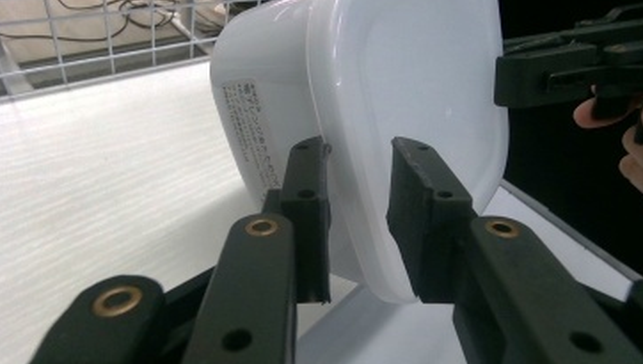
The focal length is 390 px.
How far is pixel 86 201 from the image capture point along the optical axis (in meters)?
0.389

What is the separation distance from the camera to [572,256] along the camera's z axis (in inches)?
20.29

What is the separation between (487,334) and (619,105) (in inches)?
7.72

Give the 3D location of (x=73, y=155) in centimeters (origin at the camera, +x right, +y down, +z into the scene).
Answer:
(-26.9, -2.9, 42.5)

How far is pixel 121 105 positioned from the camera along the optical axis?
49.6cm

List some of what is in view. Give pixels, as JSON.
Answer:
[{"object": "container", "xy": [402, 82]}]

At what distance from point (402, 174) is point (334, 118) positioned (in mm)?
35

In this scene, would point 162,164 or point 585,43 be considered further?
point 162,164

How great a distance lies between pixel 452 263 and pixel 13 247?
394 mm

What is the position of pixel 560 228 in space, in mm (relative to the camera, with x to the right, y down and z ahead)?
(351, 68, 552)

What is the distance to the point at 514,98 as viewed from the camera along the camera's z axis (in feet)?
0.570

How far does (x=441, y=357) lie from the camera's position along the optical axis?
374 millimetres

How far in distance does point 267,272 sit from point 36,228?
38.7 cm

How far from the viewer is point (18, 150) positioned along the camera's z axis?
0.414 metres

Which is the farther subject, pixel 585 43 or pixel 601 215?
pixel 601 215

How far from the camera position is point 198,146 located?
1.565 feet

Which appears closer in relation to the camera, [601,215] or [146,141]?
[146,141]

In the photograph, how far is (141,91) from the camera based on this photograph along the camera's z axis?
52.3 cm
